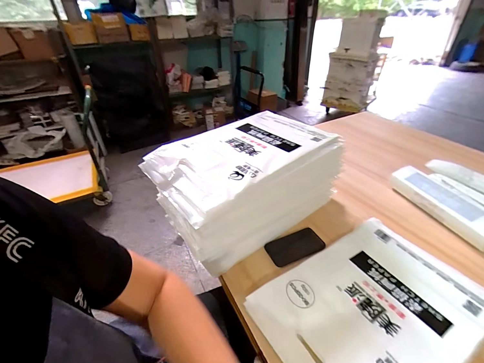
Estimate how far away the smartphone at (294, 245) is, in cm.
64.5
